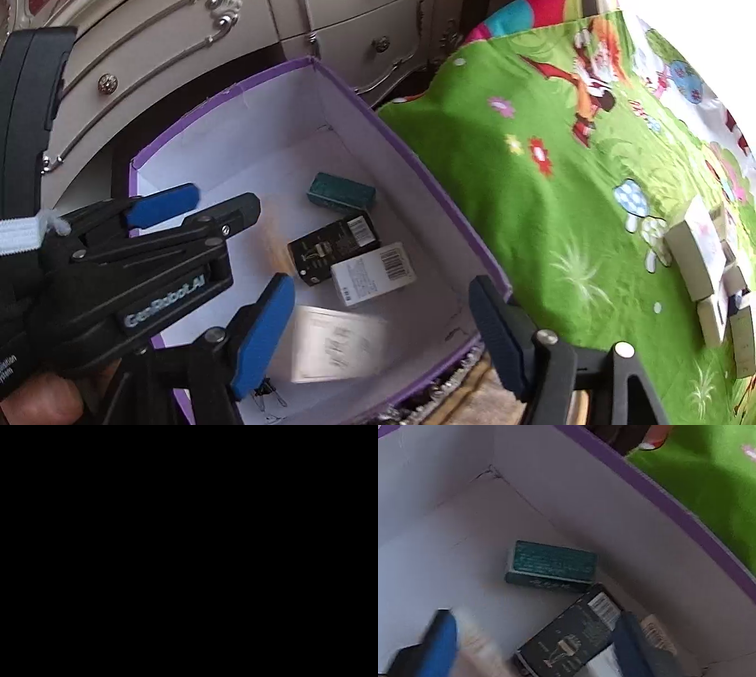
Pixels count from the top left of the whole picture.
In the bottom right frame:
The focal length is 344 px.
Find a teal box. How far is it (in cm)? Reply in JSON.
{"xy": [551, 566], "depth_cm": 26.4}
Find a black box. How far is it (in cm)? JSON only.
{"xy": [567, 646], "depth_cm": 22.5}
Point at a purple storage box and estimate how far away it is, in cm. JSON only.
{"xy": [629, 493], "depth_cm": 22.5}
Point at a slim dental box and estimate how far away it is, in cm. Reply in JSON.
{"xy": [490, 672], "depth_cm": 22.0}
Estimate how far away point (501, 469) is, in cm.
32.1
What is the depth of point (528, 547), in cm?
27.0
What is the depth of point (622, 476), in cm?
22.1
